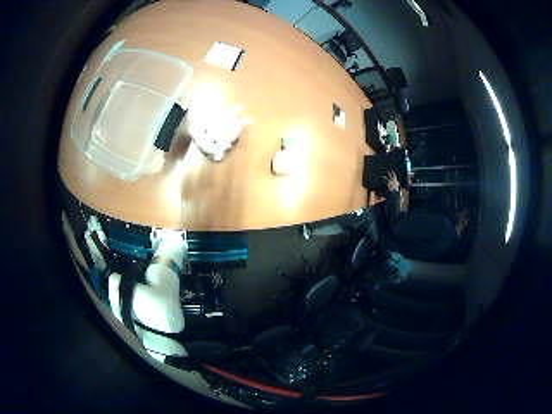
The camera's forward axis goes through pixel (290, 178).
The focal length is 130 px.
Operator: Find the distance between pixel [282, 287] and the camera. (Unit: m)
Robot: Approx. 1.39 meters
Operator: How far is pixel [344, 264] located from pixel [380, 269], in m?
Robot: Approx. 0.85 meters
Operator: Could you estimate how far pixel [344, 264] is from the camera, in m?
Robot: Approx. 2.10 meters
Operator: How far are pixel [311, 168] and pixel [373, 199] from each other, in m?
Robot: Approx. 1.00 meters
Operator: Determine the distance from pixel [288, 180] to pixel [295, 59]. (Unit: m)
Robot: Approx. 0.74 meters
